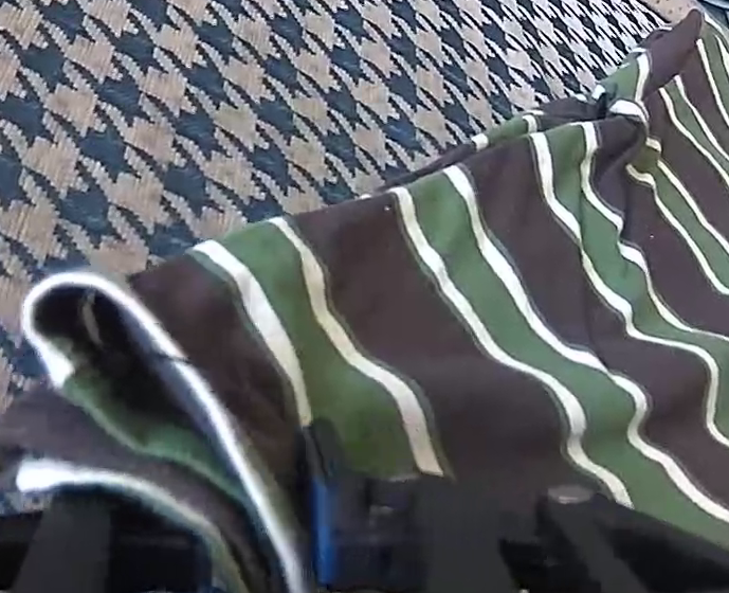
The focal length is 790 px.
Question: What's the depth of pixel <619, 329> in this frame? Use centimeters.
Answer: 27.3 cm

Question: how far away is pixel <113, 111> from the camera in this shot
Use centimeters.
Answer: 20.9 cm

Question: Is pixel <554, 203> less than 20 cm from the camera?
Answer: no

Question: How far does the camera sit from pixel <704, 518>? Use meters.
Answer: 0.241 m

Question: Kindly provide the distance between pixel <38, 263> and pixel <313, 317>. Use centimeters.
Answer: 6.7 cm

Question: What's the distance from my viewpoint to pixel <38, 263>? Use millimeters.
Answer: 173 mm

